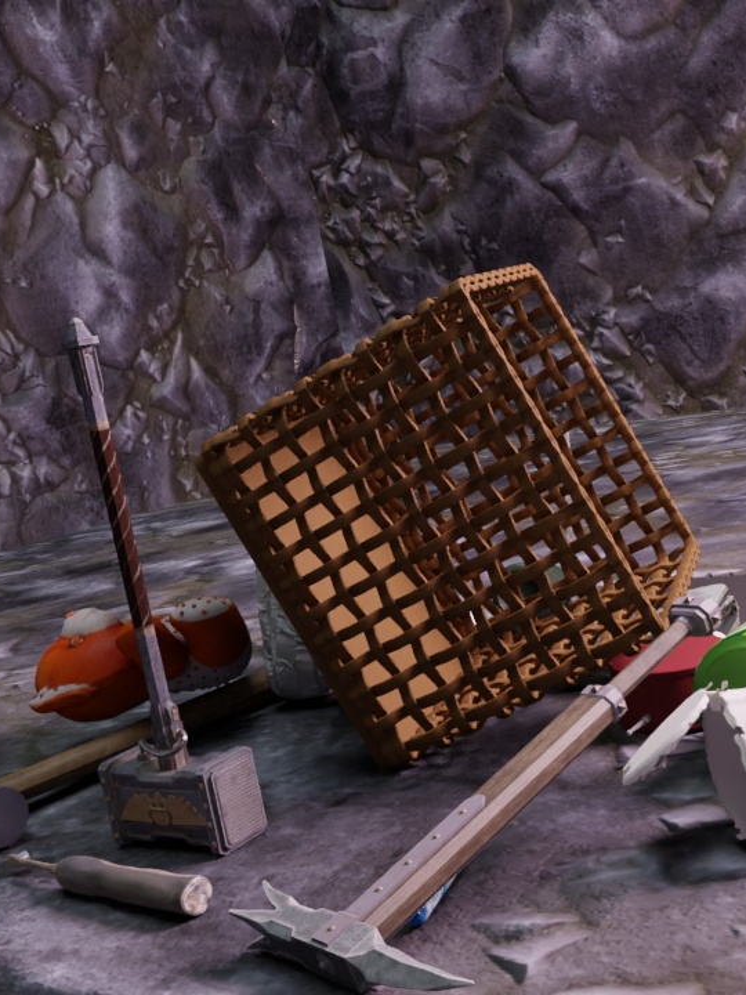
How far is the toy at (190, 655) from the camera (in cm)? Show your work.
Opposite edges: (35, 669), (252, 648)
Physical size across the view: about 17.4 cm
Size in pixels = sqrt((252 - 35)^2 + (669 - 648)^2) = 218 px
Focal length: about 1270 px
Depth = focal length * physical size / size in pixels = 1270 * 17.4 / 218 = 101.4 cm
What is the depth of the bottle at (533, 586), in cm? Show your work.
Opposite edges: (502, 565), (561, 565)
Physical size across the view: about 5.5 cm
Size in pixels = 561 - 502 = 59 px
Depth = focal length * physical size / size in pixels = 1270 * 5.5 / 59 = 118.4 cm
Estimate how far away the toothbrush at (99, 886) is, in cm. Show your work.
Opposite edges: (9, 860), (212, 895)
Physical size across the view: about 11.7 cm
Size in pixels = sqrt((212 - 9)^2 + (895 - 860)^2) = 206 px
Depth = focal length * physical size / size in pixels = 1270 * 11.7 / 206 = 72.1 cm
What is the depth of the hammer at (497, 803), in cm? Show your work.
Opposite edges: (255, 945), (738, 614)
Physical size across the view: about 30.2 cm
Size in pixels = sqrt((738 - 255)^2 + (945 - 614)^2) = 586 px
Depth = focal length * physical size / size in pixels = 1270 * 30.2 / 586 = 65.5 cm
